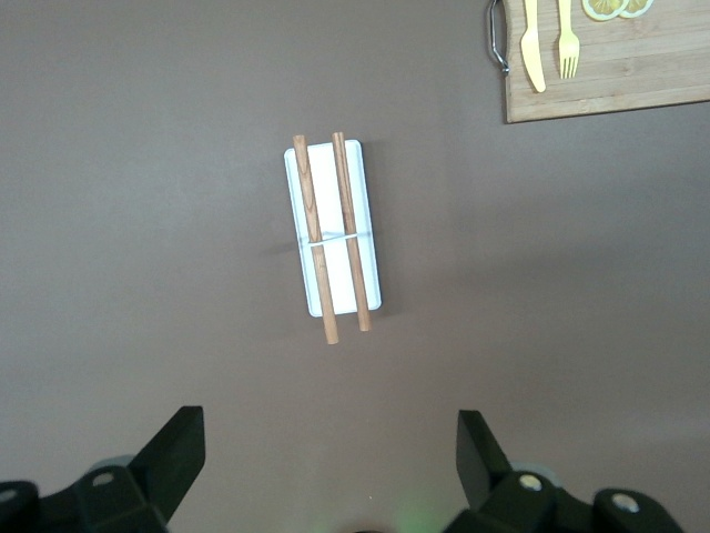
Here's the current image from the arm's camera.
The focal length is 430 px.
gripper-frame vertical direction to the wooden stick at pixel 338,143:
up
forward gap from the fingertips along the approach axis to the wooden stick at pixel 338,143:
344 mm
